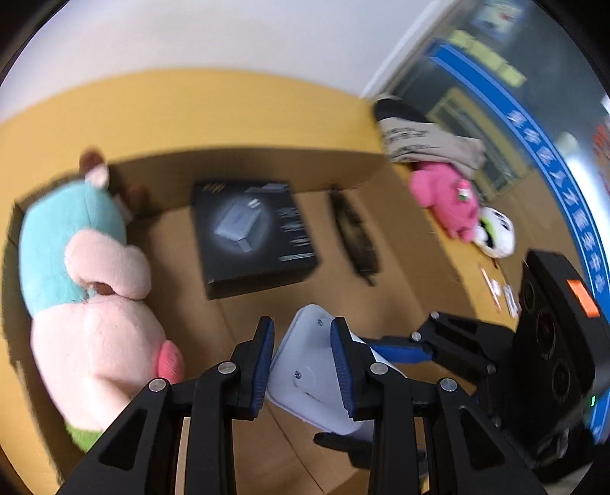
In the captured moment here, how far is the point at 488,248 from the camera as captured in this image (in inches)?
19.54

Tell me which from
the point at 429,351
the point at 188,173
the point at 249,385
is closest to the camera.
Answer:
the point at 249,385

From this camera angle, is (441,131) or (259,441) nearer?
(259,441)

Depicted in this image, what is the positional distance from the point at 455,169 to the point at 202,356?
0.622 metres

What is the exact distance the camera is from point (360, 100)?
71.4 centimetres

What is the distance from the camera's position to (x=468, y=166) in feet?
1.461

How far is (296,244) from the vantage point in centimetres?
19.4

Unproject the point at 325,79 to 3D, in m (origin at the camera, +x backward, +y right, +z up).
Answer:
(-0.613, 0.085, 0.622)

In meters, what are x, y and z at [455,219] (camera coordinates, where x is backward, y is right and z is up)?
(-0.414, 0.328, 0.090)

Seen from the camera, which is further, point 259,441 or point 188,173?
point 188,173

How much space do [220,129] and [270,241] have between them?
24.3cm

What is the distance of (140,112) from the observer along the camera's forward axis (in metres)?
0.253

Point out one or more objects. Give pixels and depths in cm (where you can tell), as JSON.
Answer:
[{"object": "open cardboard box", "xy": [247, 164], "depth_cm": 20.1}, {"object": "panda plush", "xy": [495, 232], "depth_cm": 48.4}, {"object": "pink plush", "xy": [446, 198], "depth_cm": 41.6}, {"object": "black product box", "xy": [252, 232], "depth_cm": 17.9}, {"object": "yellow table", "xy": [228, 107], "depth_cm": 34.2}, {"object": "teal-and-pink plush pig", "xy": [87, 305]}]

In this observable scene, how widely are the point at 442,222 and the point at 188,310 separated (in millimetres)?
505

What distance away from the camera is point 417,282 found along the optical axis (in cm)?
29.8

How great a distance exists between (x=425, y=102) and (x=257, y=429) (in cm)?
105.7

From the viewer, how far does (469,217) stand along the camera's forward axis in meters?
0.399

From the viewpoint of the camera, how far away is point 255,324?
194 mm
